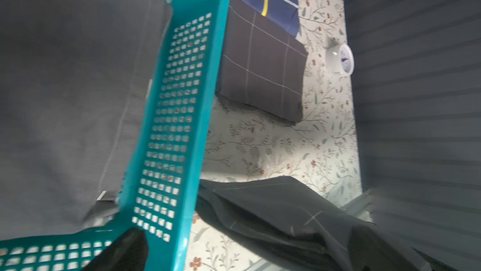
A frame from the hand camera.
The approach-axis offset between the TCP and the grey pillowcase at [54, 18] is 4.9 inches.
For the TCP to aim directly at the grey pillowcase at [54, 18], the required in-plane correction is 6.0 inches left and 3.0 inches up.
